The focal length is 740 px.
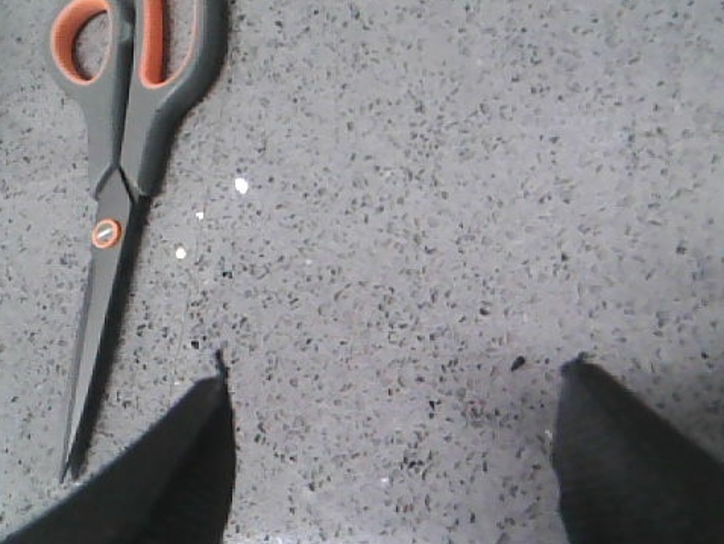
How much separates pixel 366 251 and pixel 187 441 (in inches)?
5.74

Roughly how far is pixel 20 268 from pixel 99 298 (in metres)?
0.049

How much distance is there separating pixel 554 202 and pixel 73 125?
0.641 feet

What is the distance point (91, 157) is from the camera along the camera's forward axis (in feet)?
0.915

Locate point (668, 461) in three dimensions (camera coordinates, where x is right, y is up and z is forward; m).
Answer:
(0.034, -0.021, 0.084)

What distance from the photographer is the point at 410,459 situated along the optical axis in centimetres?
21.3

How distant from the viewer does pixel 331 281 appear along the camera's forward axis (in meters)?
0.238

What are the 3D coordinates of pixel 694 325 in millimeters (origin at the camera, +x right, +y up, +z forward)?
(87, -14, 193)

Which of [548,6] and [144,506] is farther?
[548,6]

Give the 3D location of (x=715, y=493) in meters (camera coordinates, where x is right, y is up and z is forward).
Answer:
(0.037, -0.023, 0.078)

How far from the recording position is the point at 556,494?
0.196 metres

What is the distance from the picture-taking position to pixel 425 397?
0.216m

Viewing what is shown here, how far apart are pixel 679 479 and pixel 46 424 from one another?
23.5 cm

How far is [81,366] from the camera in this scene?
257 mm

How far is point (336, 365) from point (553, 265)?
2.83 inches

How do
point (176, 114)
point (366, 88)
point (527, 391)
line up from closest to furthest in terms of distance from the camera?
point (527, 391) → point (366, 88) → point (176, 114)

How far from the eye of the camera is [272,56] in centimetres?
27.3

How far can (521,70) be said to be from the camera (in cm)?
23.2

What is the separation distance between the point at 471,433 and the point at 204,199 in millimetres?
126

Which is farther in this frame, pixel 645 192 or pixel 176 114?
pixel 176 114

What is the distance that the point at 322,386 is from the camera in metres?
0.229

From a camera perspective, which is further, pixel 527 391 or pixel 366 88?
pixel 366 88

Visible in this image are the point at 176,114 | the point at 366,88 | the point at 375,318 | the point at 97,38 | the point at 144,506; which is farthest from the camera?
the point at 97,38
